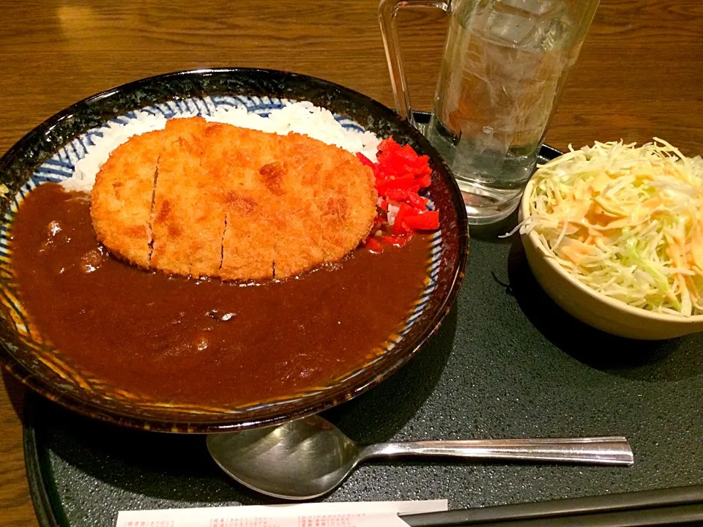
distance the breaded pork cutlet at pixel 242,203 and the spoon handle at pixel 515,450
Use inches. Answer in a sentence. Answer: Between the breaded pork cutlet at pixel 242,203 and the spoon handle at pixel 515,450, the distance is 7.2 in.
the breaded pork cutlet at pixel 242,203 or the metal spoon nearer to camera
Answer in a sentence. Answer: Depth-wise, of the breaded pork cutlet at pixel 242,203 and the metal spoon, the nearer is the metal spoon.
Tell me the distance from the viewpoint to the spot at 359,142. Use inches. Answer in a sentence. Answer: Relative to the camera, the spot at 359,142 sits at a depth of 16.5 in.
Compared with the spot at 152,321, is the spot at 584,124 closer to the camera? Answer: no
